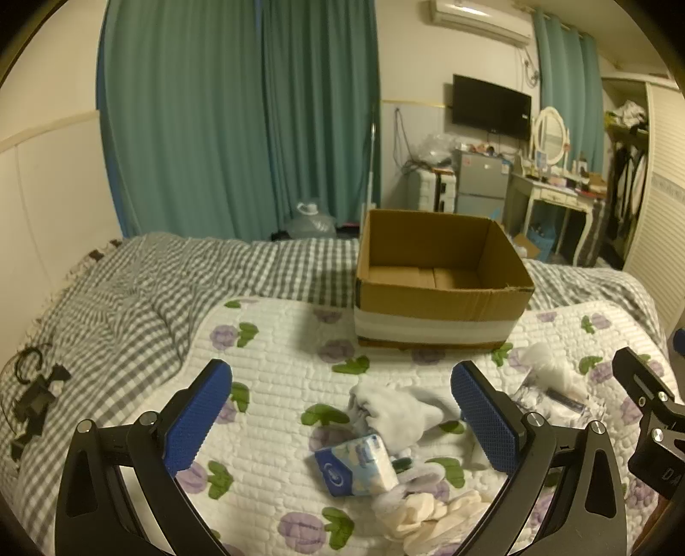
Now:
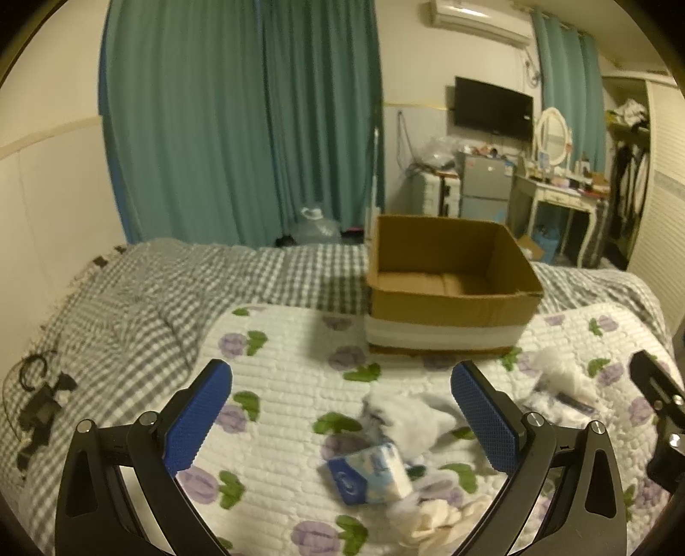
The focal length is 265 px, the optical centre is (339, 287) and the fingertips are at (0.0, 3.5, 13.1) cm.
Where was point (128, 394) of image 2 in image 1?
[120, 384]
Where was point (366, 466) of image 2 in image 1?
[351, 457]
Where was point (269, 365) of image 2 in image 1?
[259, 356]
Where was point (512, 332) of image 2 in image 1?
[503, 328]
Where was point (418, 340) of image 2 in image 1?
[407, 334]
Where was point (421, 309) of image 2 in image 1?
[410, 302]
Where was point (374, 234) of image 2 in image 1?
[366, 228]
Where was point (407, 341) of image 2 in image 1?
[397, 334]
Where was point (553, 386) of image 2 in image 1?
[542, 382]
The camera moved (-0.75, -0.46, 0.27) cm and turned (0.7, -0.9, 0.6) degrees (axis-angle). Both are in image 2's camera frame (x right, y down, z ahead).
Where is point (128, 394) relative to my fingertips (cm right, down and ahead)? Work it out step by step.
In image 1: (120, 384)
Lens distortion: too large to triangulate
Depth: about 19.4 cm
Right of the camera: about -22.2 cm
Down from the camera: about 11.2 cm
From the fingertips = (right, down, depth) - fingertips = (-22.2, 11.2, 19.4) - (0.0, 3.5, 13.1) = (-22.2, 7.7, 6.3) cm
If I closed now, would that point be between the fingertips? no
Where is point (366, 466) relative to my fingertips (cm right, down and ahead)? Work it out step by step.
In image 1: (351, 457)
Lens distortion: too large to triangulate
Depth: about 18.2 cm
Right of the camera: about 2.2 cm
Down from the camera: about 14.8 cm
From the fingertips = (right, down, depth) - fingertips = (2.2, 14.8, 18.2) - (0.0, 3.5, 13.1) = (2.2, 11.3, 5.1) cm
If I closed now, would that point be between the fingertips? no
